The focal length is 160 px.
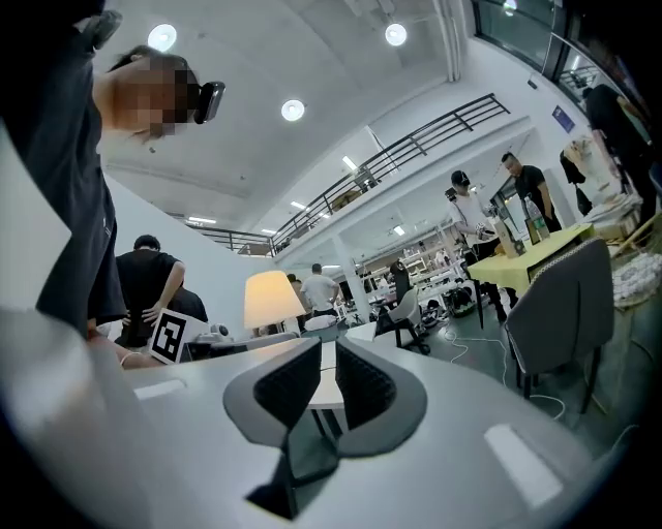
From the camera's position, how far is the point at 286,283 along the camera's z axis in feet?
1.68

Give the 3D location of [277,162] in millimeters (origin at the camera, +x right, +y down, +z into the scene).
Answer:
(-1556, -3058, 4269)

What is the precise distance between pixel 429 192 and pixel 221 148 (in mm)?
5545

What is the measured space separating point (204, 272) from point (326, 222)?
2692 millimetres

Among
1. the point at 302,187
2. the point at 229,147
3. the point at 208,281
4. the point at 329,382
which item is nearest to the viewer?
the point at 329,382

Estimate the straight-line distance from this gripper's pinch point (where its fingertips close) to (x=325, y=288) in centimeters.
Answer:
261.8

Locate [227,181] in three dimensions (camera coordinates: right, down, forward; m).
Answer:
(-3.389, -2.685, 4.392)

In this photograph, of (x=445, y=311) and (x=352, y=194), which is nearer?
(x=445, y=311)

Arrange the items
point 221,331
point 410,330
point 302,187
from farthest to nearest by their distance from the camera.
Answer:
1. point 302,187
2. point 410,330
3. point 221,331

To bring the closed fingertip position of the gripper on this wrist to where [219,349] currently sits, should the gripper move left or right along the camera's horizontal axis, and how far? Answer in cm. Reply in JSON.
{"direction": "left", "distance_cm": 11.1}

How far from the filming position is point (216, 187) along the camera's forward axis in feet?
14.57

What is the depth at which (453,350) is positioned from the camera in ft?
3.90

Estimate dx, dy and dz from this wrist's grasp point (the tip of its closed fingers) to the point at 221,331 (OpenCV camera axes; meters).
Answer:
(-0.147, 0.049, 0.084)

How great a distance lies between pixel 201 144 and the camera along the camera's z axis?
2981 millimetres

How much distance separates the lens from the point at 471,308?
174.9cm

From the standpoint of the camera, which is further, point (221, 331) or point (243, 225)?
point (243, 225)

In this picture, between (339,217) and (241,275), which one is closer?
(241,275)

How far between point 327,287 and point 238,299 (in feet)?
4.78

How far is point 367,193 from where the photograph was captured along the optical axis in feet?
10.03

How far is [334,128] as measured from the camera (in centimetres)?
352.6

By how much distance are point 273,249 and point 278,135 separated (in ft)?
11.67

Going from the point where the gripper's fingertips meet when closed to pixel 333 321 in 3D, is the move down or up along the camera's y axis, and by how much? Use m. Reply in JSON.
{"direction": "down", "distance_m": 0.294}

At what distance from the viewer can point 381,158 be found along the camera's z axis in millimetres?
3446

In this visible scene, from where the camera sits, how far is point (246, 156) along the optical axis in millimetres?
3871

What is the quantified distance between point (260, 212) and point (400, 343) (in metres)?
6.50

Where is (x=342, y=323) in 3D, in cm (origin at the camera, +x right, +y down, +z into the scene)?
(8.7, 36.5, 86.5)

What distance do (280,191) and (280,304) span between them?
5.73m
